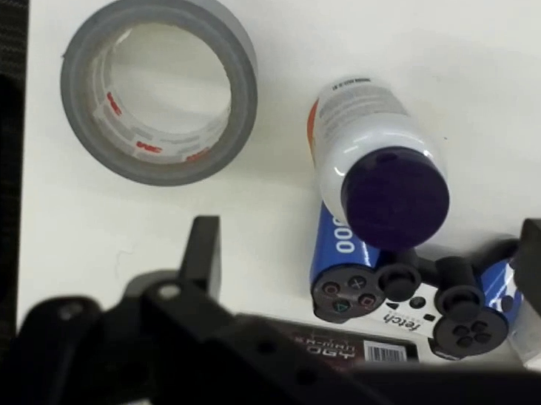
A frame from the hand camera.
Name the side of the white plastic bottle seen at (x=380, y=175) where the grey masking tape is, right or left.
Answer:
left
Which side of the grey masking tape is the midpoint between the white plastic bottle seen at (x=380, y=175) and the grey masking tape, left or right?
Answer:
right
